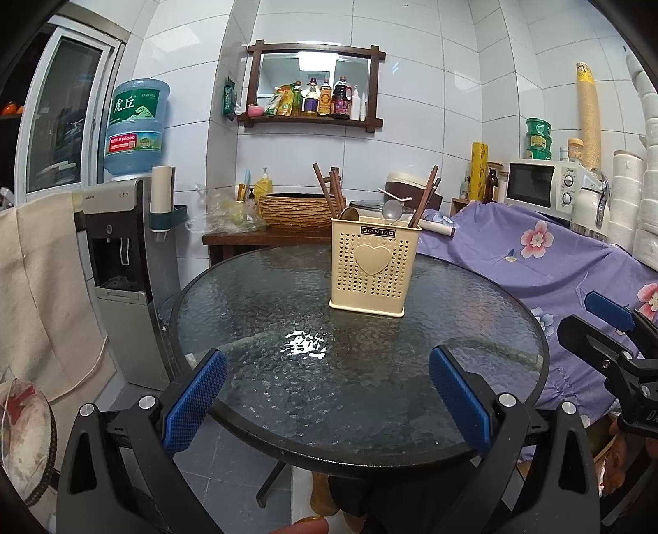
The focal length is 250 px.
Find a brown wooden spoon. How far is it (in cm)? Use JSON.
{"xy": [348, 214], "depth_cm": 42.1}
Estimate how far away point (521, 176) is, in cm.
87.1
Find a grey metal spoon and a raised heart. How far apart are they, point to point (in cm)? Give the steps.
Grey metal spoon: pixel (393, 210), depth ~ 42.3 cm
Raised heart: pixel (373, 267), depth ~ 40.0 cm
Gap across the image ~ 10.9 cm
Depth gap = 42.3 - 40.0 = 2.3 cm
Straight-line distance = sqrt(gap across the image**2 + depth gap**2) = sqrt(10.9**2 + 2.3**2) = 11.1 cm
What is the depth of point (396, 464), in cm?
16.8
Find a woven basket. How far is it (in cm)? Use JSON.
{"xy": [300, 210], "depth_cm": 94.5}
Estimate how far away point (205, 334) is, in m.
0.34
